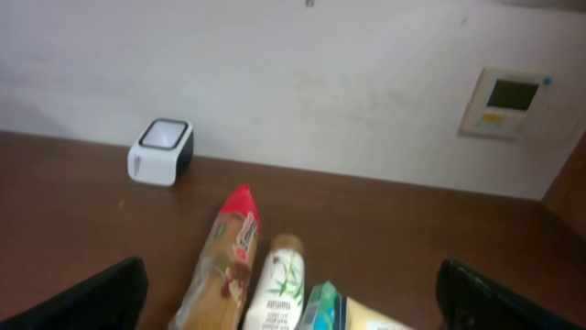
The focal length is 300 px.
Is the pasta pack at (224, 261) or the small display at (508, 101) the nearer one? Answer: the pasta pack
Figure out the length of the small display at (508, 101). [centimeters] A rough figure will do. Answer: 8 cm
Determine the physical width of the small display at (508, 101). [centimeters] A rough figure will do. Answer: 5 cm
I'd like to know the distance between the pasta pack at (224, 261) and the small display at (508, 101). [centimeters] A rough figure will do. Answer: 61 cm
